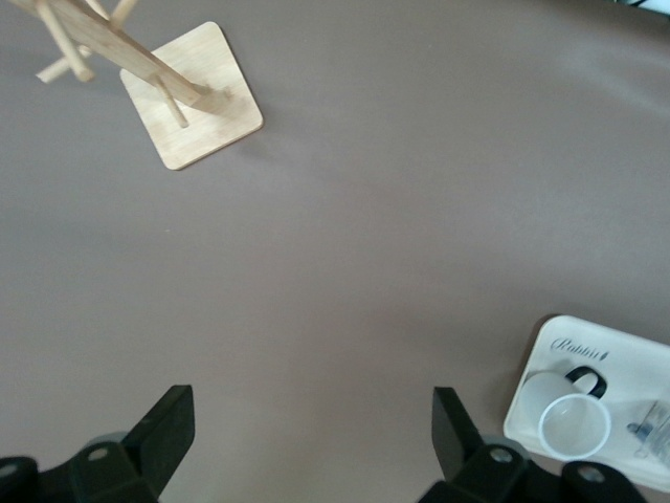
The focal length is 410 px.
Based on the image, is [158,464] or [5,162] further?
[5,162]

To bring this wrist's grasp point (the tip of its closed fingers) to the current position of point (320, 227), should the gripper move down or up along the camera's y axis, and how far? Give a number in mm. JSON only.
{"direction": "up", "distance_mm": 104}

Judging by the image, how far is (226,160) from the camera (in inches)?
23.74

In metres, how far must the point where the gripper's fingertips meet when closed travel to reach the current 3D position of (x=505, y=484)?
0.086

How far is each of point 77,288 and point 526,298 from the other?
0.696 metres

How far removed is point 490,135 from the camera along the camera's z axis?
1.922ft

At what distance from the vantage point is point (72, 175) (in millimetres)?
613

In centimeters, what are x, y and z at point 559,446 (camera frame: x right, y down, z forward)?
(31.1, 26.9, 56.6)

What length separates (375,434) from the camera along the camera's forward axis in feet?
2.130

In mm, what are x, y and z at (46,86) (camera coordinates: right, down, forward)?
(-434, -252, 599)

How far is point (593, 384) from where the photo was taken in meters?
0.624

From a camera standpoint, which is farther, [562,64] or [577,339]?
[577,339]

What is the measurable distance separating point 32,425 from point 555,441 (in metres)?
0.822

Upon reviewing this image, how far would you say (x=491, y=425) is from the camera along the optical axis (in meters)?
0.642

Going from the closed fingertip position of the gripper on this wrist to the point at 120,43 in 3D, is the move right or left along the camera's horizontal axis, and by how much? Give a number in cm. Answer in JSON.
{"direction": "left", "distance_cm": 19.5}

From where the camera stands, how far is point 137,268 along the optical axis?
2.060 feet

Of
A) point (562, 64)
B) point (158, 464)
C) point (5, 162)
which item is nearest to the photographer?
point (158, 464)

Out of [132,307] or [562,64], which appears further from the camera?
[132,307]

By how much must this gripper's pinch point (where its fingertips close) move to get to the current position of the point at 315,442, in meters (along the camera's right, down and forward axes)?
(-0.026, 0.240, 0.490)

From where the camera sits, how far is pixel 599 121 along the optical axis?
57.8 centimetres

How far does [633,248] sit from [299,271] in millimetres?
501

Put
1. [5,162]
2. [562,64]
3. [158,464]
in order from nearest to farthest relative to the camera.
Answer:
[158,464] → [562,64] → [5,162]

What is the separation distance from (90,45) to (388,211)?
0.404 metres

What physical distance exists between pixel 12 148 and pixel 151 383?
1.371ft

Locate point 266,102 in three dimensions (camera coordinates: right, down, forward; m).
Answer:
(-0.105, -0.224, 0.591)

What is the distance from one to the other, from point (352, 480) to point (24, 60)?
81.9 centimetres

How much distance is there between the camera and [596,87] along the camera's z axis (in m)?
0.572
